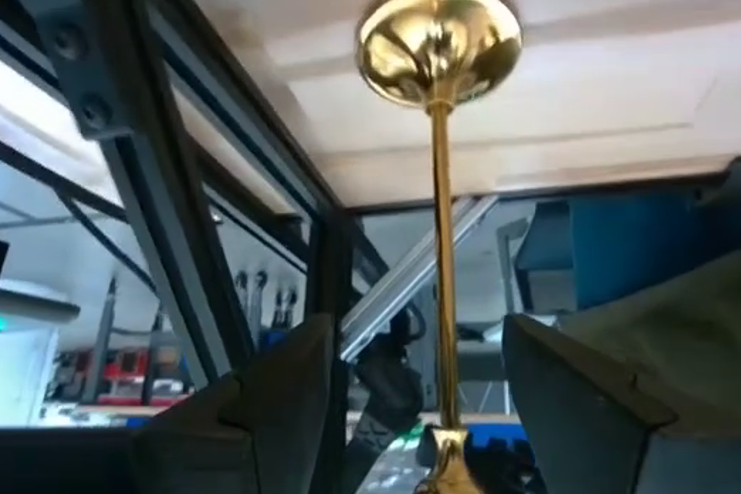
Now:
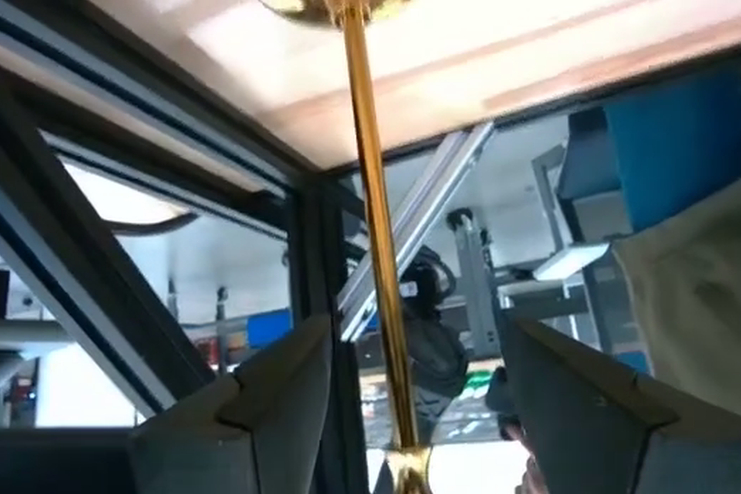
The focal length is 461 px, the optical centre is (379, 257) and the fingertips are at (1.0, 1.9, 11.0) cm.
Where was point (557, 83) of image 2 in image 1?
[554, 176]
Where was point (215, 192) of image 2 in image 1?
[249, 207]
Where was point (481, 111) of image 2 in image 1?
[491, 186]
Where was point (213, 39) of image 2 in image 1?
[307, 92]
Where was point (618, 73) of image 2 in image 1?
[600, 178]
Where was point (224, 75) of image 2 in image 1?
[302, 120]
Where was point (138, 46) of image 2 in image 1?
[247, 82]
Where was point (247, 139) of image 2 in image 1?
[301, 171]
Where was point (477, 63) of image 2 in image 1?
[498, 149]
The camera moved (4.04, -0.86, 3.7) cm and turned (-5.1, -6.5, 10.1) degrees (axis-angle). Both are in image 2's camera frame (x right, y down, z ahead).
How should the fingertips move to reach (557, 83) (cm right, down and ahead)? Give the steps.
In image 1: (554, 176)
Lens distortion: small
With the camera's turn undone = (554, 176) rotated by (5.1, 6.5, -10.1) degrees = (599, 91)
Shift in x = 599 - 557 = 42 px
Pixels from centre = 599 - 379 = 220 px
Depth = (focal length * move right - pixels from centre * move ahead) / shift = (461 * 4.04 - 220 * 3.7) / 42 = (1862.44 - 814) / 42 = 1048.44 / 42 = 25.0 cm
Right of the camera ~ 9.7 cm
Down from the camera ~ -9.6 cm
Offset = (right, down, depth) - fingertips = (9.7, -9.6, 25.0) - (1.0, 1.9, 11.0) = (8.7, -11.5, 14.0) cm
Between the fingers? no
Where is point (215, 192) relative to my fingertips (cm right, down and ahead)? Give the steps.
In image 1: (249, 207)
Lens distortion: small
With the camera's turn undone = (249, 207) rotated by (5.1, 6.5, -10.1) degrees = (292, 186)
Shift in x = 292 - 215 = 77 px
Pixels from centre = 292 - 379 = -87 px
Depth = (focal length * move right - pixels from centre * move ahead) / shift = (461 * 4.04 - (-87) * 3.7) / 77 = (1862.44 - (-321.9)) / 77 = 2184.34 / 77 = 28.4 cm
Right of the camera = (x - centre x) * depth / focal length = (215 - 379) * 28.4 / 461 = -10.1 cm
Down from the camera = (y - centre y) * depth / focal length = (192 - 257) * 28.4 / 461 = -4.0 cm
Offset = (right, down, depth) - fingertips = (-10.1, -4.0, 28.4) - (1.0, 1.9, 11.0) = (-11.1, -5.9, 17.4) cm
Between the fingers? no
